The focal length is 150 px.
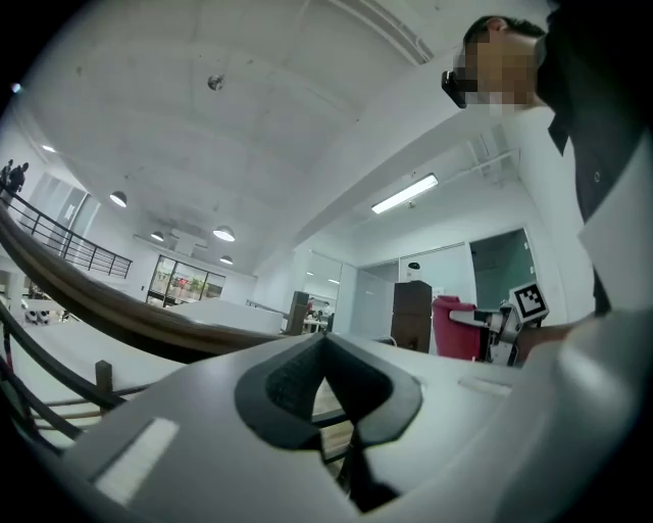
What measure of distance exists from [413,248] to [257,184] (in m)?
3.309

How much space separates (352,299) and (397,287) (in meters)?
2.689

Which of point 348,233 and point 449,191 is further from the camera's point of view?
point 348,233

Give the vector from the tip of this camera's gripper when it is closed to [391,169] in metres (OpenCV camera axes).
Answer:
(0.473, -0.697, 0.830)

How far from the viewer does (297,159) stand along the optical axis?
7.855 feet

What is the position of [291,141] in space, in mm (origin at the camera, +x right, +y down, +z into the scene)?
(-507, -1909, 2088)

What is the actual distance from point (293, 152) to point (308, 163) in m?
0.331

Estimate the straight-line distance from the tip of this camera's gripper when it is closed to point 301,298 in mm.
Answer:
1502

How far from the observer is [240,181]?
2868mm

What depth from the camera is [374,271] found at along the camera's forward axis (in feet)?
10.108

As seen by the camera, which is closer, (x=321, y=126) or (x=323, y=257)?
(x=321, y=126)

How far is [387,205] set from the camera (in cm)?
220.3

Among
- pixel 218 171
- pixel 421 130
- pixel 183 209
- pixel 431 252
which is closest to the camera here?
pixel 421 130

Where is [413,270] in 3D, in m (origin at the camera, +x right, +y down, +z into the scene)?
(0.410, 0.045, 0.636)

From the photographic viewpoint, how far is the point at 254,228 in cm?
453.5

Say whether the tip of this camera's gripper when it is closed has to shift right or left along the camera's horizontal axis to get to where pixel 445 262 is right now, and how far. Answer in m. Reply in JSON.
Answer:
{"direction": "right", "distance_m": 1.787}

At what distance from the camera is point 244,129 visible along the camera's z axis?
6.103 feet

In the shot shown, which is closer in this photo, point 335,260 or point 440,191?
point 440,191

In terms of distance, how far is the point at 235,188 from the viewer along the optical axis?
3.053m

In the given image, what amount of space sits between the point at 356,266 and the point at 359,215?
1172mm

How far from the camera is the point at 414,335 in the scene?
0.509 m

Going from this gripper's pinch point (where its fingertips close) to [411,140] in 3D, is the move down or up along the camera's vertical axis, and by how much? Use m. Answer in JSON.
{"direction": "up", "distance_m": 0.785}

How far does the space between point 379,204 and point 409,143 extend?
154.5 centimetres

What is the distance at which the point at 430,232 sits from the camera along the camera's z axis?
7.299ft

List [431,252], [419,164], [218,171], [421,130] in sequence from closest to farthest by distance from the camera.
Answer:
1. [421,130]
2. [419,164]
3. [431,252]
4. [218,171]

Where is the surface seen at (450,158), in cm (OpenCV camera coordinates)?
(187.3, -149.3, 163.1)

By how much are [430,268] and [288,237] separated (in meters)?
2.271
